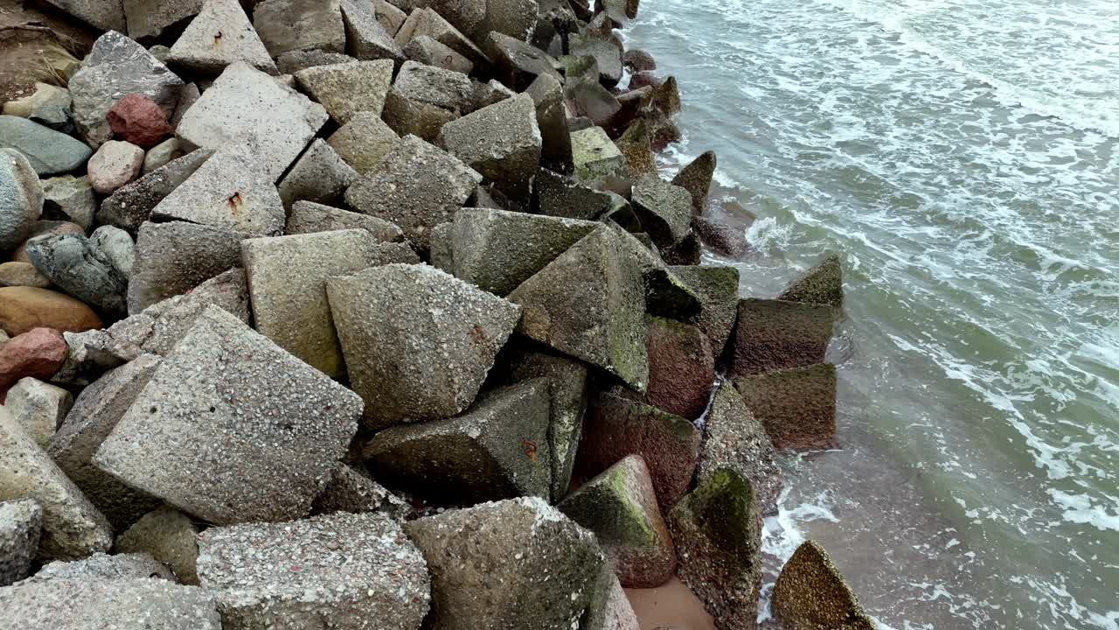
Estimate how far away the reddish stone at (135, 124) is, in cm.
383.6
